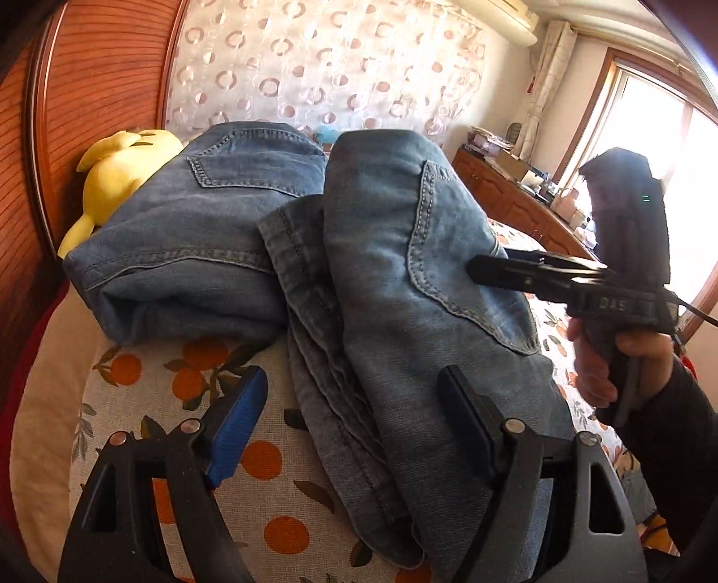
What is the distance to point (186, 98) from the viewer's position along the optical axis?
1.19 m

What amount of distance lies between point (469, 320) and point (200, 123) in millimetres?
2025

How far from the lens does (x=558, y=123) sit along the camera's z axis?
1.28 metres

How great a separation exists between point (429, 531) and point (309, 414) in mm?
74

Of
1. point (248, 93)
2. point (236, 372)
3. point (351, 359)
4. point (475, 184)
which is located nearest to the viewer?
point (351, 359)

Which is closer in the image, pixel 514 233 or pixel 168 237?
pixel 168 237

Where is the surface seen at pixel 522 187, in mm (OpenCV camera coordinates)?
(1074, -717, 1400)

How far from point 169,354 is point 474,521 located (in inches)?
6.27

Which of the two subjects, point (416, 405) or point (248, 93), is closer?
point (416, 405)

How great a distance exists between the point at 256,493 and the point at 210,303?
0.09 metres

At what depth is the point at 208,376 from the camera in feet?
0.41

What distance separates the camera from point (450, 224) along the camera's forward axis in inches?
5.40

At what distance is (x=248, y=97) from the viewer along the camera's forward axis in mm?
1330

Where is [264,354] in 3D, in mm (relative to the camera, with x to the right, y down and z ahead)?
(-48, 29, 144)

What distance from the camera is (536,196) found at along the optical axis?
1.40 m

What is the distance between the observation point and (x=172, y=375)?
0.12 m

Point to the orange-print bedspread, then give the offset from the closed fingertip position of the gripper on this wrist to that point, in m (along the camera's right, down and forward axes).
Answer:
(189, 372), offset (-0.083, 0.002, -0.009)

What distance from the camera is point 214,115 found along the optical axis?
134.8cm

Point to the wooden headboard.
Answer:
(97,81)
